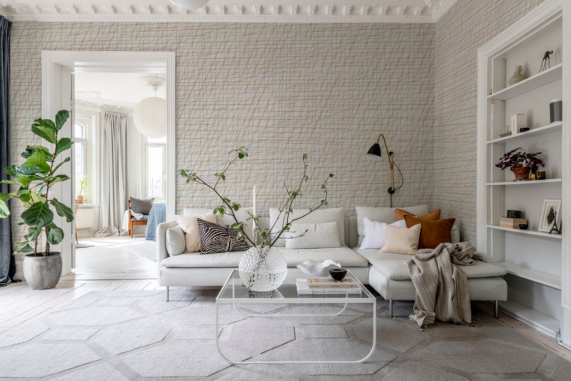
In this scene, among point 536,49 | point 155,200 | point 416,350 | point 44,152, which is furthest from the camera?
point 155,200

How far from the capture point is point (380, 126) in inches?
158

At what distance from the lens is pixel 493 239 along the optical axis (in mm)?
3104

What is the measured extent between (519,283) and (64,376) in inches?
126

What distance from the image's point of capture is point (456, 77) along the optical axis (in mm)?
3592

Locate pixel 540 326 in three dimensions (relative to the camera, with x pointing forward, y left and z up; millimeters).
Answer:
(2451, -1758, -936)

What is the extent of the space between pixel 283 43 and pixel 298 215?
1934 millimetres

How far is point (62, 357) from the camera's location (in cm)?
204

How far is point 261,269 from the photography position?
2.07 m

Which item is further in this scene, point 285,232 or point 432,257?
point 285,232

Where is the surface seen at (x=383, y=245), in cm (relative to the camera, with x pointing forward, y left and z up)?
(338, -93, -52)

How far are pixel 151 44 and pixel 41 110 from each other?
141 cm

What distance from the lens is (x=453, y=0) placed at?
3590mm

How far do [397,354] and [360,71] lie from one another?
2999mm

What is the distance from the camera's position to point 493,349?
217 cm

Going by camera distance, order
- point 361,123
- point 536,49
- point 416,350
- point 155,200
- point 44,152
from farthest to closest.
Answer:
point 155,200 → point 361,123 → point 44,152 → point 536,49 → point 416,350

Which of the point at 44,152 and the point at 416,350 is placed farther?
the point at 44,152

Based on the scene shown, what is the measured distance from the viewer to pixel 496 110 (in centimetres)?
309

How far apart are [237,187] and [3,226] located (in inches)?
97.5

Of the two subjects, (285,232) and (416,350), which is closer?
(416,350)

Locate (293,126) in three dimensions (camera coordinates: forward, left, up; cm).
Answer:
(397, -8, 71)

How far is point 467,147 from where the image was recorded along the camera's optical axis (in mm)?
3396

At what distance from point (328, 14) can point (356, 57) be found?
56cm
